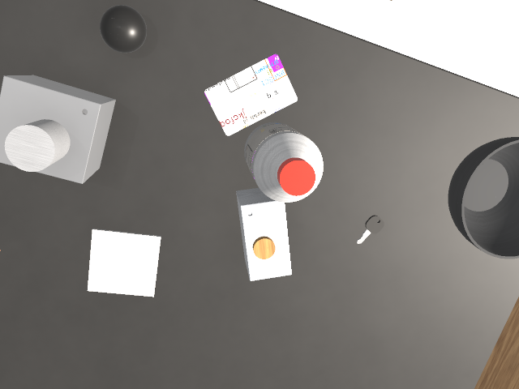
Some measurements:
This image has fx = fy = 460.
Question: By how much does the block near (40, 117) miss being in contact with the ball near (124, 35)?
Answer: roughly 4.7 cm

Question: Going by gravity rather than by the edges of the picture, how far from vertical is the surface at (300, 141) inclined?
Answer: roughly 36°

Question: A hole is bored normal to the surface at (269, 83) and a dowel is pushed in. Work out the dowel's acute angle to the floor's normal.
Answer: roughly 0°

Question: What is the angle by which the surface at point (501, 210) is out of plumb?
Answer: roughly 49°

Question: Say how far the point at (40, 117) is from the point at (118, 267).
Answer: roughly 19.1 cm

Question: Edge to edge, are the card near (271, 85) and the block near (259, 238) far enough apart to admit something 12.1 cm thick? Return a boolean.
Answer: false

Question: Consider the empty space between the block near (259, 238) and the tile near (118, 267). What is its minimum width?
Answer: roughly 8.9 cm

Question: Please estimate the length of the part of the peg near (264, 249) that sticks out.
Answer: roughly 0.7 cm

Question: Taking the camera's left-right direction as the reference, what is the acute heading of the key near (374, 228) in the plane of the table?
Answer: roughly 48°

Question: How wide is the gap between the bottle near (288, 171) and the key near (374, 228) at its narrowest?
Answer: roughly 10.7 cm

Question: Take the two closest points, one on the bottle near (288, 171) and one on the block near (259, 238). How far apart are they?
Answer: roughly 0.6 cm

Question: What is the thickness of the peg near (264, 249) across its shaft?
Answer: roughly 2.2 cm

